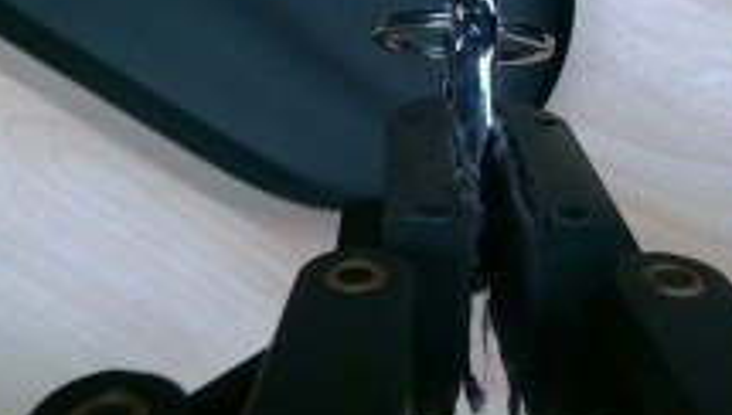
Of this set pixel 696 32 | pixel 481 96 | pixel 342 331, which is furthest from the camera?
pixel 696 32

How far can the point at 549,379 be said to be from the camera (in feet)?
0.277

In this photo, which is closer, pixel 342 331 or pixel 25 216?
pixel 342 331

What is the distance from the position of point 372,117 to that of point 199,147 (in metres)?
0.067

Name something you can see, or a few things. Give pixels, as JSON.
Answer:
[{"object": "clasp", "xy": [468, 39]}]

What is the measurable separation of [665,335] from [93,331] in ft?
0.845

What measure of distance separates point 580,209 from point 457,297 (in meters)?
0.017

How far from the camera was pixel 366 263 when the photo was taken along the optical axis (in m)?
0.079

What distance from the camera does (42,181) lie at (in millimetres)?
286

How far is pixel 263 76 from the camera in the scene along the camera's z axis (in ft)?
0.921

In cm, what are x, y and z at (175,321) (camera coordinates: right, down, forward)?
(-7.1, 4.2, 28.6)

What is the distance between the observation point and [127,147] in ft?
0.933

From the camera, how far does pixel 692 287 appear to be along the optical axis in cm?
7.3

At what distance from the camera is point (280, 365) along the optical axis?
0.064 metres

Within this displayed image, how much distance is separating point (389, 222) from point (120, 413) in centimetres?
3.4

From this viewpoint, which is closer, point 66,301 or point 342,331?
point 342,331

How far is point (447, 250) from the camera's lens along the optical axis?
83mm

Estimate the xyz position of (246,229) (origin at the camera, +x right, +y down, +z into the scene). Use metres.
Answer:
(-0.044, 0.008, 0.284)
